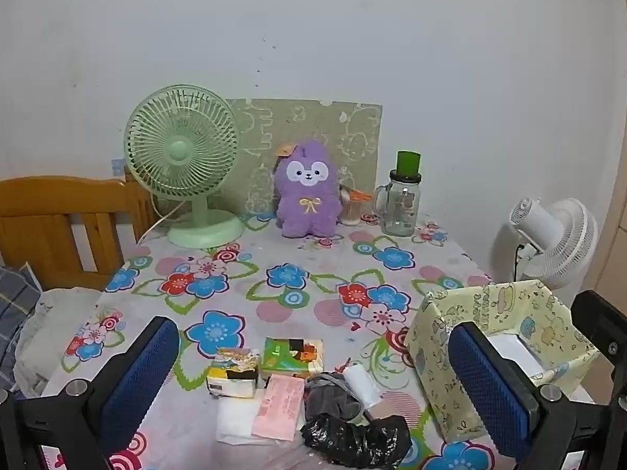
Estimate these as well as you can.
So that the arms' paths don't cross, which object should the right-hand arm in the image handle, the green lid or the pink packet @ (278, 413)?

the green lid

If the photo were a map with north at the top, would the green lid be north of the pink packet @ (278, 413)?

yes

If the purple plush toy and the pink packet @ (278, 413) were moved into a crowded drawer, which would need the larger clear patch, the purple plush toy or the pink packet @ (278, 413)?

the purple plush toy

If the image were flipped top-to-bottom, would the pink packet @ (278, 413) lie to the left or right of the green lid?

left

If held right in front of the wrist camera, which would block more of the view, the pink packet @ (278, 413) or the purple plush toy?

the purple plush toy

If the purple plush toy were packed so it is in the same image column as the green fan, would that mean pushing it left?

yes

